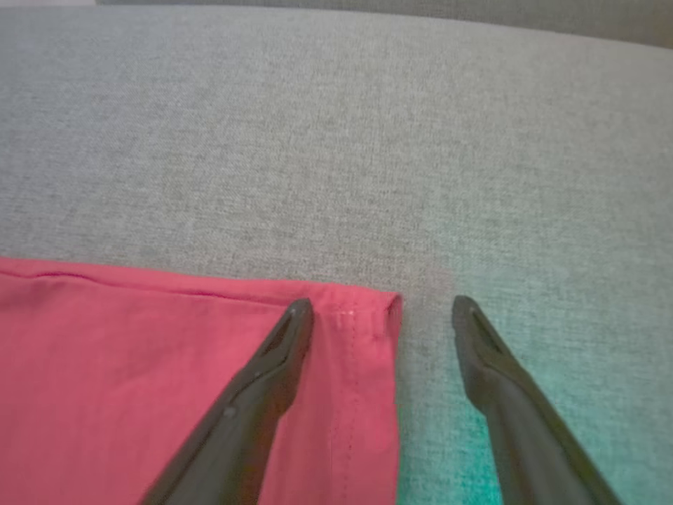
In this image, the depth of the point at (430, 302) is roughly 106 mm.
In this image, the depth of the point at (477, 456) is roughly 86 mm.
In this image, the depth of the point at (512, 388) is roughly 68 mm.
In this image, the depth of the point at (383, 413) is roughly 90 mm.
